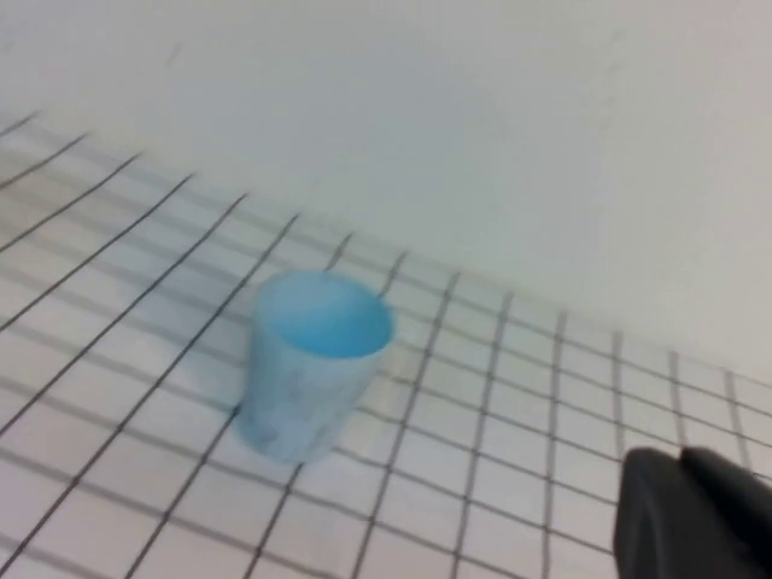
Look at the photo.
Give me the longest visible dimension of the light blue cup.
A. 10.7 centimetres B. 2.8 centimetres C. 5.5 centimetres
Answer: A
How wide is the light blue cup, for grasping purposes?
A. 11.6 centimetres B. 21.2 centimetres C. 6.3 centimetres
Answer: C
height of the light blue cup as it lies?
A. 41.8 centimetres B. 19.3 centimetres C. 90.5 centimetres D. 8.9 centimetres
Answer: D
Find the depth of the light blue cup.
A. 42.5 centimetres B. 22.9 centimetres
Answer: A
